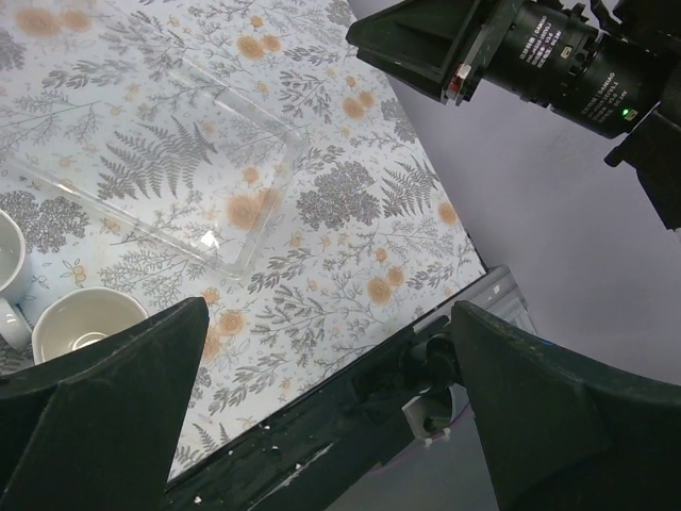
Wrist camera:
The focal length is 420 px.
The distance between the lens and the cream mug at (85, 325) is 0.38m.
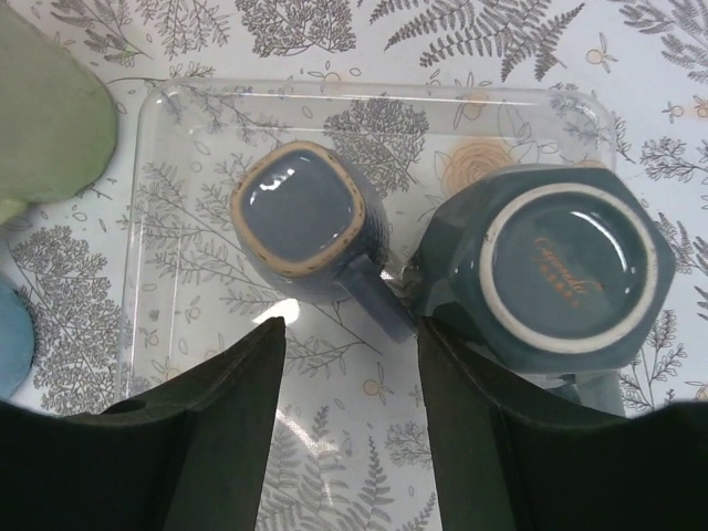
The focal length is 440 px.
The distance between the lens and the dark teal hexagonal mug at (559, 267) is 0.12m.
